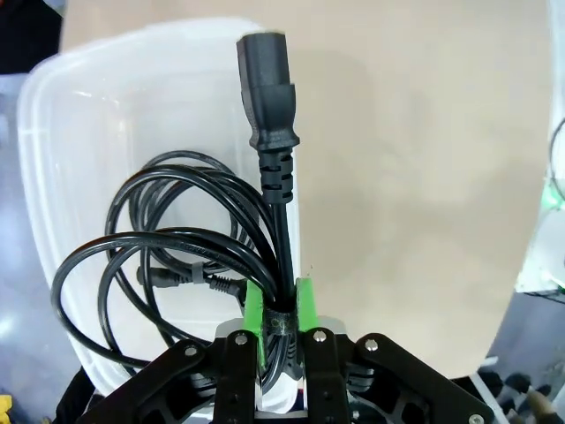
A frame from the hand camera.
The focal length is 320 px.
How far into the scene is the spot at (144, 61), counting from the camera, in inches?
8.2 inches.
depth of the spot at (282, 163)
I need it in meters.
0.111 meters.
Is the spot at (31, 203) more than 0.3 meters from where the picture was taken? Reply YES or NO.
NO.
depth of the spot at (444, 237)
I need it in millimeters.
337 millimeters.
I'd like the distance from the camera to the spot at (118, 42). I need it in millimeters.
171 millimeters.
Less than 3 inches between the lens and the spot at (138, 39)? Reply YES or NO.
NO.
